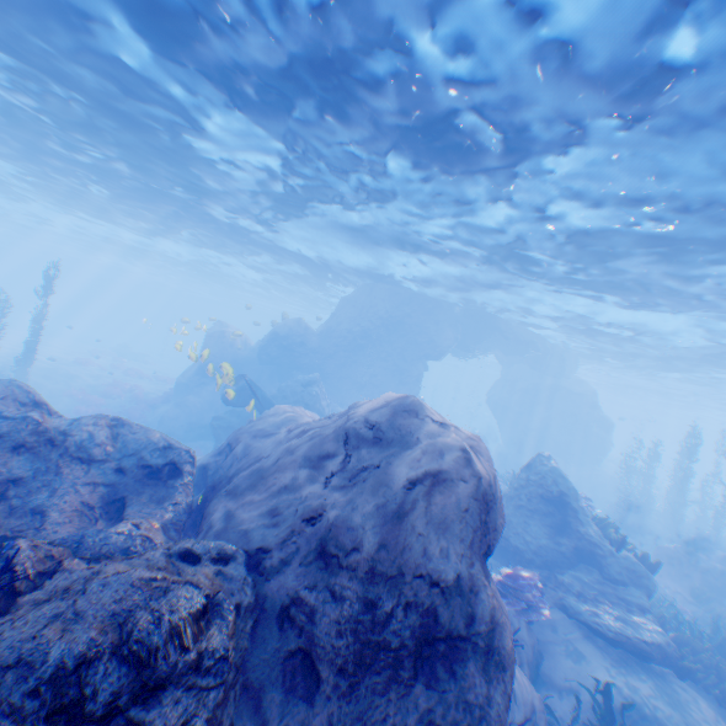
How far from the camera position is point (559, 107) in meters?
8.77

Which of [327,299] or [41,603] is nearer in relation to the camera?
[41,603]

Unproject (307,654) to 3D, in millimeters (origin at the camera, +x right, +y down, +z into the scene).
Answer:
(-565, 2898, 3982)

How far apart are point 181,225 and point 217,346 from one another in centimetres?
917

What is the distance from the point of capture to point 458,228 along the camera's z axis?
16.4 meters

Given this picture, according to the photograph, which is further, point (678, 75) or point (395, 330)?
point (395, 330)

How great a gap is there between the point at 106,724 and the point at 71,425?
243 inches

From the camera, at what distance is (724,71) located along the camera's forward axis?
279 inches

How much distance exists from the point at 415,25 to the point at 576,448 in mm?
35272

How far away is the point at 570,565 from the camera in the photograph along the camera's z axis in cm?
1288

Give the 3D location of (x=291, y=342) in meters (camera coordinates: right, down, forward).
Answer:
(-5.09, -1.46, 27.49)

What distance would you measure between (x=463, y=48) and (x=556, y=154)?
4.02m

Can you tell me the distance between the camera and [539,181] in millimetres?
11718

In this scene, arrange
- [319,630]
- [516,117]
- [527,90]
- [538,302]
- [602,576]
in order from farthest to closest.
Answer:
[538,302] > [602,576] > [516,117] > [527,90] > [319,630]

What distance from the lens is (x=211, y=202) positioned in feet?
69.0

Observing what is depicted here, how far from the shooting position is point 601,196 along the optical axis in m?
11.7

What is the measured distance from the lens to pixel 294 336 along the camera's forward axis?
1081 inches

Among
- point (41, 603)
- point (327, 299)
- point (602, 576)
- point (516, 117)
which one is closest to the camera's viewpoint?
point (41, 603)

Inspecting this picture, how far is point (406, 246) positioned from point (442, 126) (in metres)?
9.86

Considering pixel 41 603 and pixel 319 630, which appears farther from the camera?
pixel 319 630

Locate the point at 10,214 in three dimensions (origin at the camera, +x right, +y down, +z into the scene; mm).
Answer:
(-39396, -16600, 42335)

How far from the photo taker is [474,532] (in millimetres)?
4944

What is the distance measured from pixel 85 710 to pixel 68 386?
3218 centimetres
